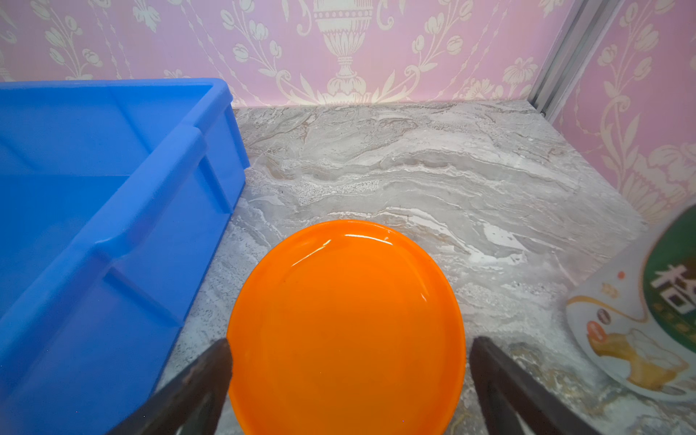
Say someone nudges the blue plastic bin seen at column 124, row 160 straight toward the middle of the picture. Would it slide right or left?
right
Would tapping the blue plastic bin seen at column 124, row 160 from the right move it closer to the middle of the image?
no
